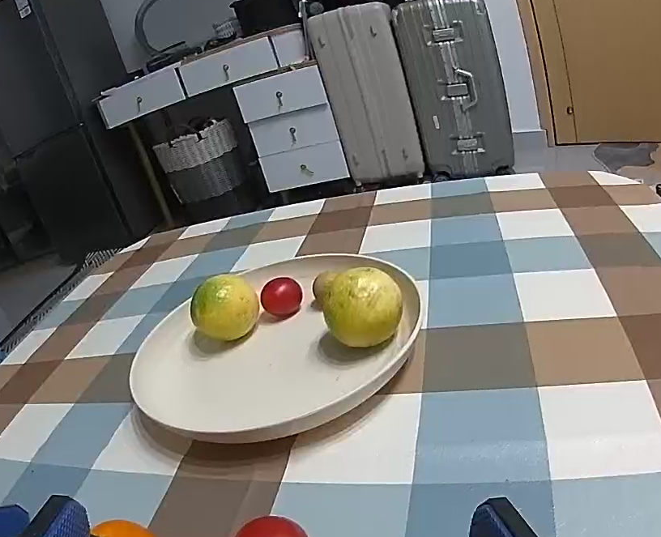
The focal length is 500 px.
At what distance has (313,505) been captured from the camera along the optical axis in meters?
0.213

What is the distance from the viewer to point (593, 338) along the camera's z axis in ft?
0.902

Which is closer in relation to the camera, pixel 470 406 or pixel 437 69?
pixel 470 406

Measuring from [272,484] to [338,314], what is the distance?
10.8 centimetres

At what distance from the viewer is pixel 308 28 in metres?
1.805

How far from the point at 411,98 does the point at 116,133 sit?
1.425m

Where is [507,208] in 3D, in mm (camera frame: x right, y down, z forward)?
(180, -66, 485)

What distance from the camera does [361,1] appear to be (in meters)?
1.775

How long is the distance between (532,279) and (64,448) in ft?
1.178

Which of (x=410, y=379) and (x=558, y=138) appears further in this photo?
(x=558, y=138)

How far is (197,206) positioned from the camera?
7.355 feet

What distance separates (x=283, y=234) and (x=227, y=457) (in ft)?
1.086

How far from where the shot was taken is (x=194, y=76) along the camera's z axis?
6.390 feet

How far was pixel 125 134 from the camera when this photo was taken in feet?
7.680

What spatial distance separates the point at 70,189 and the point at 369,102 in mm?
1550

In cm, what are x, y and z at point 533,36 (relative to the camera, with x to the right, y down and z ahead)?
(98.9, -116.6, 210.4)

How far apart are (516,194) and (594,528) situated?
403 mm

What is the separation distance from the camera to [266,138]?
2.048 meters

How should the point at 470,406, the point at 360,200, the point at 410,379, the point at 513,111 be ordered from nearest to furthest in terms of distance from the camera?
the point at 470,406 → the point at 410,379 → the point at 360,200 → the point at 513,111

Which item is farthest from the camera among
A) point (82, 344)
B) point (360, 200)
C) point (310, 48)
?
point (310, 48)

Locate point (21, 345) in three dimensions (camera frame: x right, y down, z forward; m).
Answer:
(-0.346, 0.073, 0.478)

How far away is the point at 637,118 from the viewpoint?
2.156m

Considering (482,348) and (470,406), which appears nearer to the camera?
(470,406)
